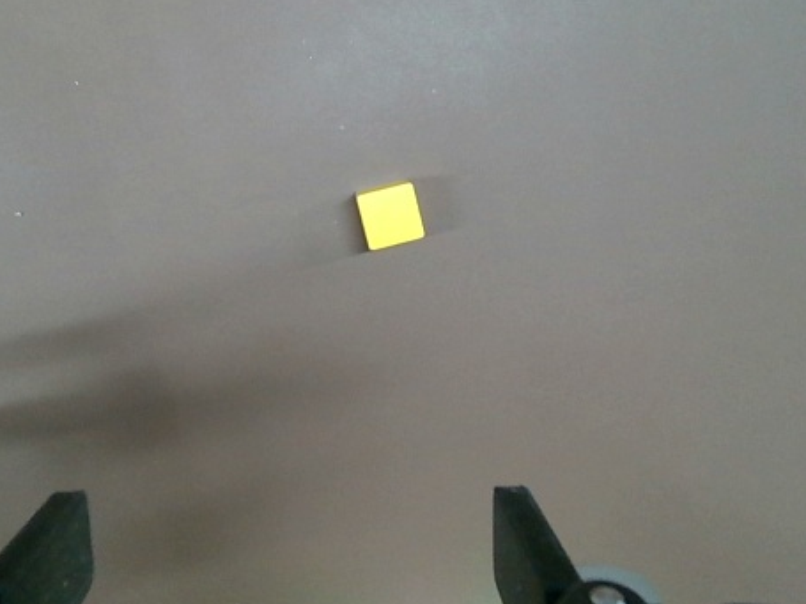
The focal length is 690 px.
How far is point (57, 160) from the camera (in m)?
0.639
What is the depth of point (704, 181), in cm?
64.1
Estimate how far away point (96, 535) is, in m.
0.702
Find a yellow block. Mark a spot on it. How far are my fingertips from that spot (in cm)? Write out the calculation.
Where the fingertips would meet: pixel (292, 500), depth ≈ 16.4 cm
Yellow block: pixel (390, 208), depth ≈ 60.5 cm
Ahead = object depth - fingertip depth = 60.5 - 16.4 = 44.1 cm
Right of the fingertips ≈ 5.7 cm
Down from the fingertips ≈ -9.7 cm
Distance = √(ahead² + right² + down²) = √(44.1² + 5.7² + (-9.7)²) = 45.5 cm
